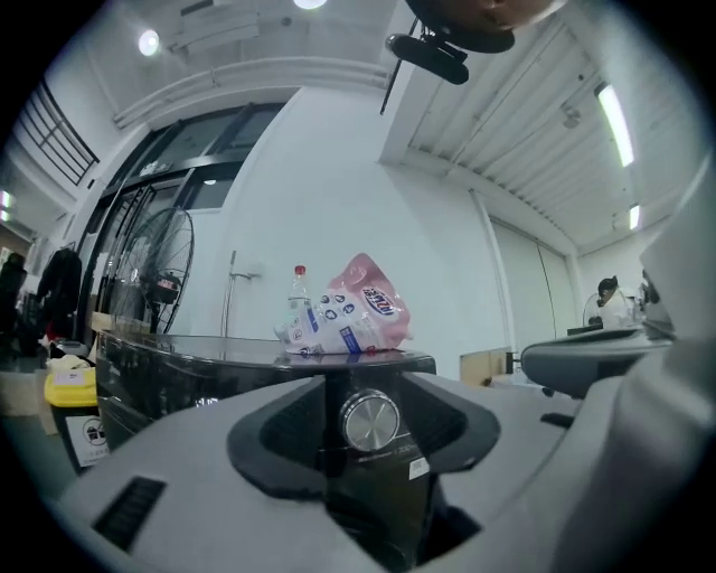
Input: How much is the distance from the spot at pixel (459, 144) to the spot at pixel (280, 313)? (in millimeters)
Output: 2203
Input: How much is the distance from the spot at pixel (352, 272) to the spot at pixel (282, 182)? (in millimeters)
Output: 1195
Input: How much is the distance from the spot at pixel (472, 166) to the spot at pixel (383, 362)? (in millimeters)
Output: 2345
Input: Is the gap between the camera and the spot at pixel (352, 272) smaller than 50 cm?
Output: yes
